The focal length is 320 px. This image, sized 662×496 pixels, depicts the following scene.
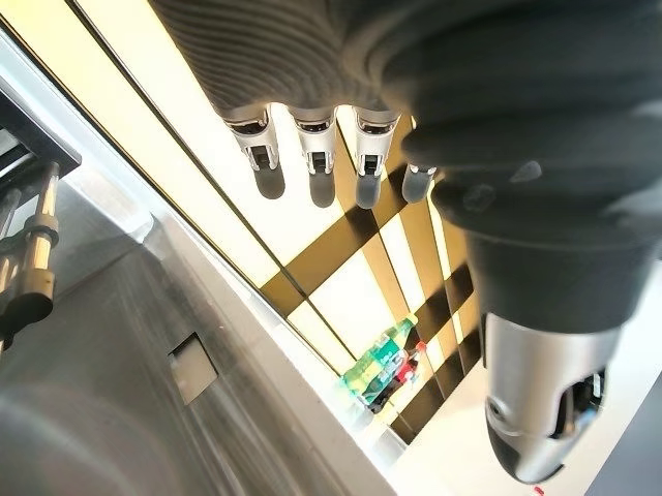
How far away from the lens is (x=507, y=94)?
2.06 inches

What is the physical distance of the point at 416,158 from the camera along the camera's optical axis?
7.3 cm

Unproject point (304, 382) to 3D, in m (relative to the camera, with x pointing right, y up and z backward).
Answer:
(-0.019, -0.066, -0.184)

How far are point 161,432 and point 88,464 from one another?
0.053 metres

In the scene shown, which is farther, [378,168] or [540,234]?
[378,168]

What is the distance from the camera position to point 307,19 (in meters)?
0.061

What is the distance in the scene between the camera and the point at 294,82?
0.255 ft

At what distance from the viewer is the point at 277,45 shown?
0.068 metres

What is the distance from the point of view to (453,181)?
71 mm

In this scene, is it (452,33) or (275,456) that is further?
(275,456)

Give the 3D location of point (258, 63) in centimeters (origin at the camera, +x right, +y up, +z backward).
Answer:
(-1.8, 4.6, -7.3)

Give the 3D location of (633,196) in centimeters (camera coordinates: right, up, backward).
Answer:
(4.9, 1.2, -5.4)

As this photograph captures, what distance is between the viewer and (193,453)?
0.608 feet

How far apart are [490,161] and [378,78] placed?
0.030 meters

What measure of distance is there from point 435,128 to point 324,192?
0.114m

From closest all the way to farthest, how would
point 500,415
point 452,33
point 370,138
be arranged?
point 452,33
point 500,415
point 370,138

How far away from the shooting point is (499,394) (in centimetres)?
9.6

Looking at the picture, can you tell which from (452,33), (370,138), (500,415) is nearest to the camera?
(452,33)

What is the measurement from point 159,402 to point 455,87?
0.806 feet

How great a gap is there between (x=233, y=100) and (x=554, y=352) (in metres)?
0.104

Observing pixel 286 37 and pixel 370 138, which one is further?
pixel 370 138

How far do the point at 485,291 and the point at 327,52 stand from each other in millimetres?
65

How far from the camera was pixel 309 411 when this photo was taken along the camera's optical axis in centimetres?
17.3
